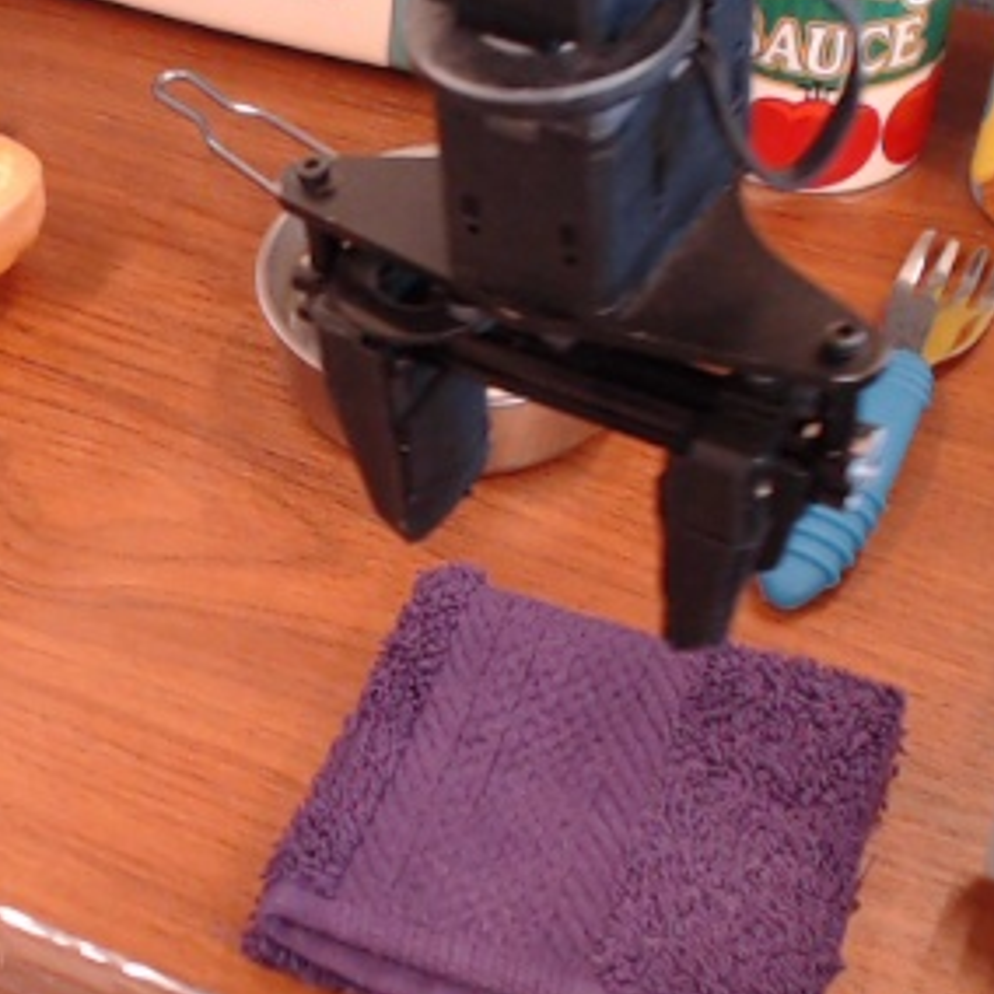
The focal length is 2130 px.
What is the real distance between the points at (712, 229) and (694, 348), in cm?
2.4
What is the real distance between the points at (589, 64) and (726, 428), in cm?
6.2
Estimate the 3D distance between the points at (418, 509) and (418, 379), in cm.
2.7
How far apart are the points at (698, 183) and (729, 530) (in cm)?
5.2
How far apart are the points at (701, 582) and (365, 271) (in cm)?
7.3
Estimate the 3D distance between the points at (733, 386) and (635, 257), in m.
0.024
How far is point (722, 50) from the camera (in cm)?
30.9
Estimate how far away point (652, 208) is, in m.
0.307
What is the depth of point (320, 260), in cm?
35.0
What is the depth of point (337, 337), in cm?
34.2
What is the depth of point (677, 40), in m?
0.280
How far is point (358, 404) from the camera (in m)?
0.351
